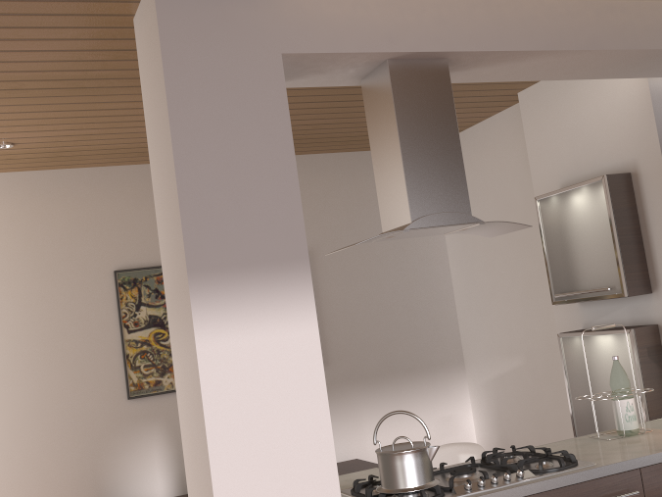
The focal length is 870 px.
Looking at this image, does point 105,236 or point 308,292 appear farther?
point 105,236

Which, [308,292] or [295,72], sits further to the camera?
[295,72]

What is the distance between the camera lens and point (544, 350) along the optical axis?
17.5 ft

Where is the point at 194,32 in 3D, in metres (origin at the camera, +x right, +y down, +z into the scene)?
(-0.44, -0.69, 2.78)

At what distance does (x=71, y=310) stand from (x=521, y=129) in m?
2.98

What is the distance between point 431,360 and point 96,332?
2.31m

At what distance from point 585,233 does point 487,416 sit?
6.88 feet

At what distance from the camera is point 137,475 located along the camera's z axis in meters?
5.38

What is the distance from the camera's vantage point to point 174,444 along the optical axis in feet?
18.0

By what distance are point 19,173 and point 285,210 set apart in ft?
10.2

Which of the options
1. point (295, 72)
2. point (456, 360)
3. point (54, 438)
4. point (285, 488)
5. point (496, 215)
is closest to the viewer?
point (285, 488)

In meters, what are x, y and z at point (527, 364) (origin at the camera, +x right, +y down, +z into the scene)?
(1.25, 0.73, 5.53)

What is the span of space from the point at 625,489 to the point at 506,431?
9.29 feet

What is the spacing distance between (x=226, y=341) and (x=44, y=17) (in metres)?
1.31

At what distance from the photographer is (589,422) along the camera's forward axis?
4.51m

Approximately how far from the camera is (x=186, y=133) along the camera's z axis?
2726 millimetres

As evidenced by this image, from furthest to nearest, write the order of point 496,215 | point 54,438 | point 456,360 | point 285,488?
1. point 456,360
2. point 496,215
3. point 54,438
4. point 285,488

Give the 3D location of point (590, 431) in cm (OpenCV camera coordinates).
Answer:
(134, 95, 451)

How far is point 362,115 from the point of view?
5092mm

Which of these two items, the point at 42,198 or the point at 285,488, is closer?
the point at 285,488

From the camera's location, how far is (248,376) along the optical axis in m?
2.70

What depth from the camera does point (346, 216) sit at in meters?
6.10

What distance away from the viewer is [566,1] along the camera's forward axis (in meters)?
3.33
